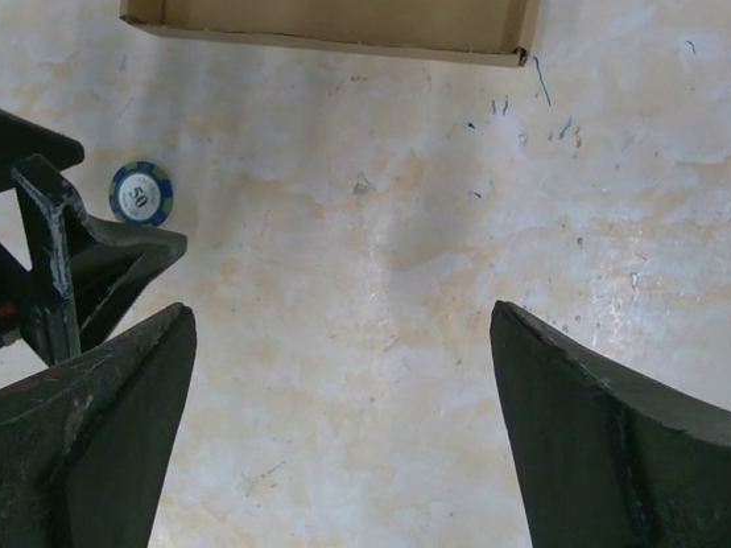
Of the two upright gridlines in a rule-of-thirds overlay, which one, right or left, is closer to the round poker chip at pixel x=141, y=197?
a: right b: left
b
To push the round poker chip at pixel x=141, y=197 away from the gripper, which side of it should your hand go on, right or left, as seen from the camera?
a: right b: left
a
